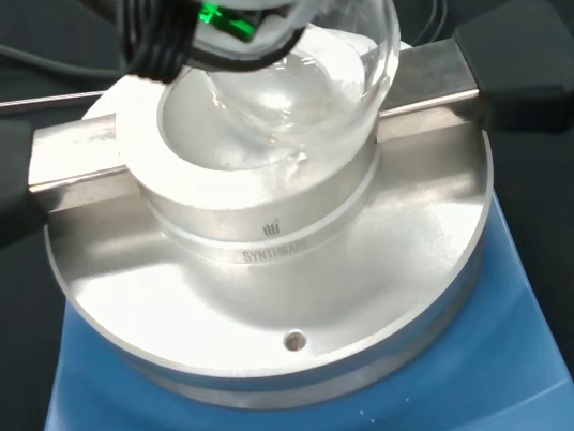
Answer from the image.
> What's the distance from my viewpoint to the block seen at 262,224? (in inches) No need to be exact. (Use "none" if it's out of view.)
7 inches
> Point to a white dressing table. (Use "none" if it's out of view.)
none
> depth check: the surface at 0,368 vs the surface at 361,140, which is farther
the surface at 0,368
